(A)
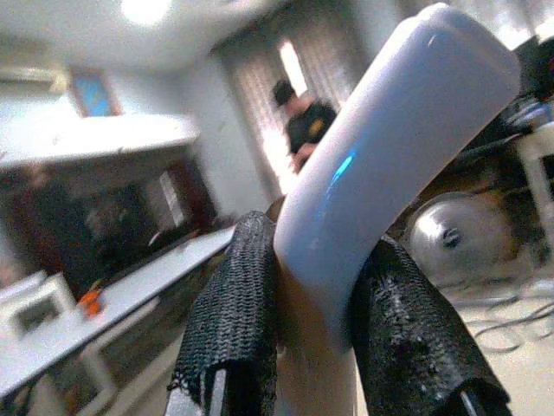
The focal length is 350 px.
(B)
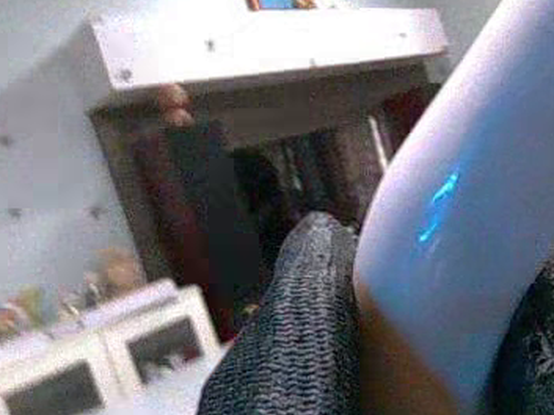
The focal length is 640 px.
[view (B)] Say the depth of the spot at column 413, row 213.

around 7.1cm

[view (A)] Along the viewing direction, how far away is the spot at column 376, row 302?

around 6.5cm

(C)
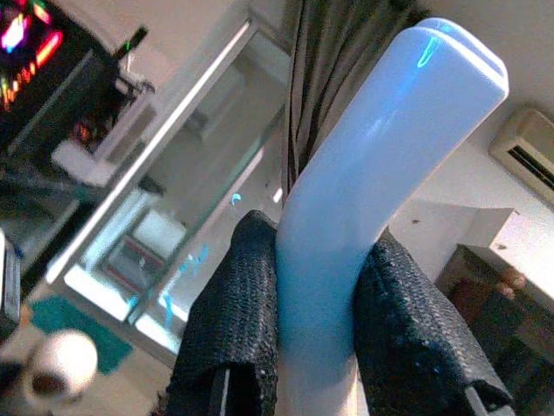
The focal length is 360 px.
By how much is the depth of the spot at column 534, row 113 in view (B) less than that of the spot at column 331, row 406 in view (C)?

2.0cm

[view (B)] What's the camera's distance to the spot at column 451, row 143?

around 6.9cm

